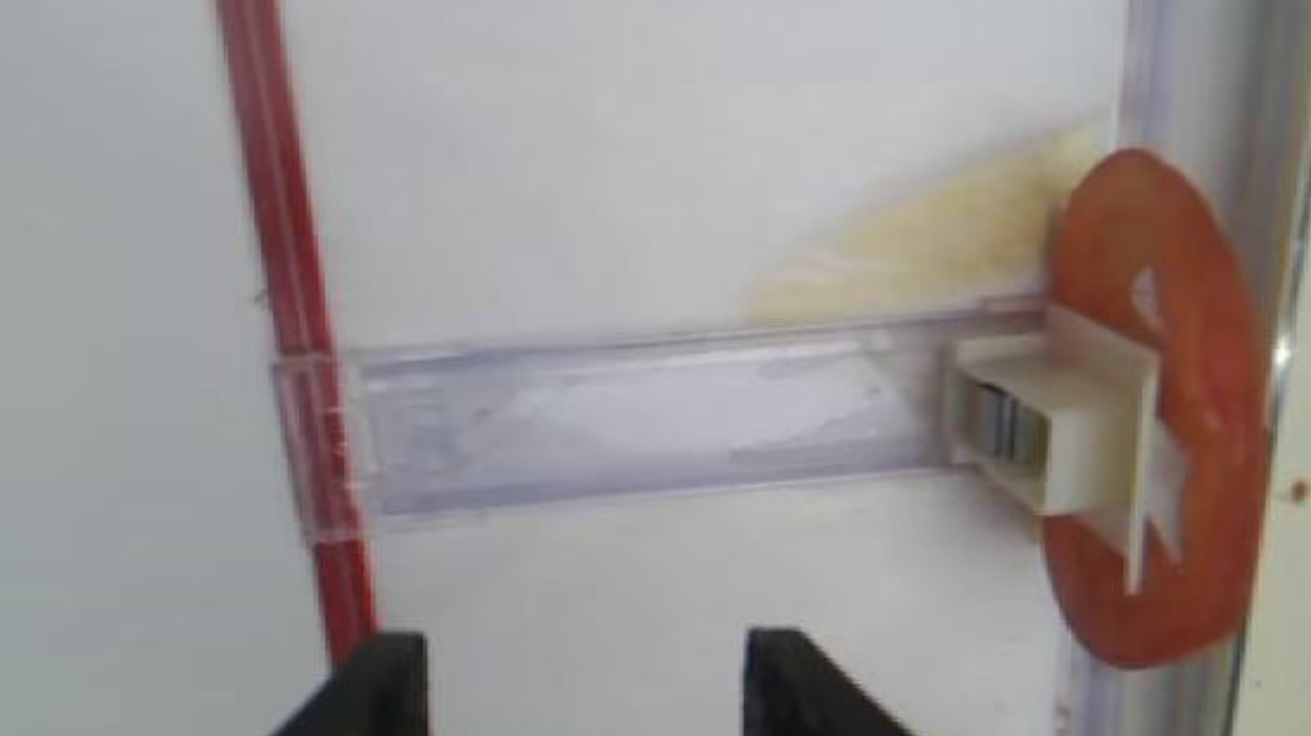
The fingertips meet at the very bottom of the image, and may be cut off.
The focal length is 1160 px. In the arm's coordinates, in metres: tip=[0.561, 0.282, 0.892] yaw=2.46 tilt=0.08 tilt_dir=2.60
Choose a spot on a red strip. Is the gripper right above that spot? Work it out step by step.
Red strip: pixel (331, 573)
Where the gripper would land: (529, 372)
Offset right in the image: about -0.043 m
Offset up in the image: about -0.042 m
Image right, in the arm's axes = (cos(yaw), sin(yaw)) = (cos(2.46), sin(2.46)) = (-0.777, 0.630)
Image up, in the arm's axes = (-sin(yaw), cos(yaw)) = (-0.630, -0.777)
Move = offset right * image right + offset up * image up = -0.043 * (-0.777, 0.630) + (-0.042) * (-0.630, -0.777) = (0.060, 0.006) m
Target = tip + move = (0.561, 0.282) + (0.060, 0.006) = (0.621, 0.288) m
Distance to move = sqrt(0.060^2 + 0.006^2) = 0.060 m
Lined up (within 0.02 m)? 0.060 >= 0.02, so no
